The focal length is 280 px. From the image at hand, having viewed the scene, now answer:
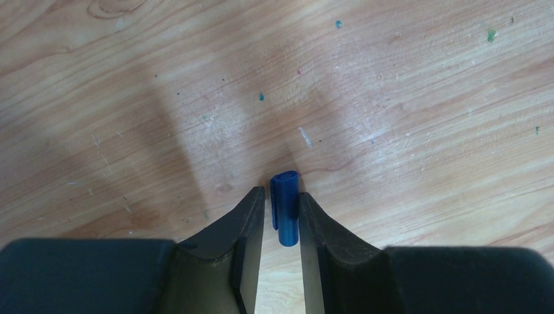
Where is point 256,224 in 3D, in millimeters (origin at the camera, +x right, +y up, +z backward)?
(-9, -23, -100)

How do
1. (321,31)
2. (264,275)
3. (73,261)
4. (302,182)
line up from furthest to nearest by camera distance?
1. (264,275)
2. (302,182)
3. (321,31)
4. (73,261)

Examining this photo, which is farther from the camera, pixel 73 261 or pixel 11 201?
pixel 11 201

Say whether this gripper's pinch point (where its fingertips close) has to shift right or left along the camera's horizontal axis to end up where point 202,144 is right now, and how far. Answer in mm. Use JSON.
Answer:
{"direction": "left", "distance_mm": 39}

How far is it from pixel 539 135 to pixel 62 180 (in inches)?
9.68

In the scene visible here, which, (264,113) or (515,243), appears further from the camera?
(515,243)

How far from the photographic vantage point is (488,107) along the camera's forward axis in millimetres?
132

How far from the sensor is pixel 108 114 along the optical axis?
13.5cm

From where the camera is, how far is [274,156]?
0.143 meters

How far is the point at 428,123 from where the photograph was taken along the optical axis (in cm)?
13.5

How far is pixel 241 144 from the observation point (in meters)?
0.140

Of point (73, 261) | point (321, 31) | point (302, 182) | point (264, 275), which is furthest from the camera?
point (264, 275)

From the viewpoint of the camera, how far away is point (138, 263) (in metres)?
0.033

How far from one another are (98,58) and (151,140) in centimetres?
4.3

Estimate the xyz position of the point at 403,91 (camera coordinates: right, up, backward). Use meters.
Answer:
(0.056, 0.032, -0.130)

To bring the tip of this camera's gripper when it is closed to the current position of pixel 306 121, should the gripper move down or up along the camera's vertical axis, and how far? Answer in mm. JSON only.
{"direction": "up", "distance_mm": 37}

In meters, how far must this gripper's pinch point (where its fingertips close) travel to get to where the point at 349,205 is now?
0.038

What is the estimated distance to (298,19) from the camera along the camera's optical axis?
4.67 inches

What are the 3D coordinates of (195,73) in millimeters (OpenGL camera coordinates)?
(-39, 39, -128)

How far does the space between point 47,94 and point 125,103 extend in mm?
37

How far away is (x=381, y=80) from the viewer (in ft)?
0.420

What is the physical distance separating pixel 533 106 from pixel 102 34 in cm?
19.9

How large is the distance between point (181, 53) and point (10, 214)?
0.453 feet

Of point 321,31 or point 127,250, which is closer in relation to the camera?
point 127,250

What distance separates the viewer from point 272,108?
133 mm

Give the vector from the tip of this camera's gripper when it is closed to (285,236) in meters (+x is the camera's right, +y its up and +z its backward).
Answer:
(0.002, -0.023, -0.002)

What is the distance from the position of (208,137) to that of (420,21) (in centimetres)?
10.8
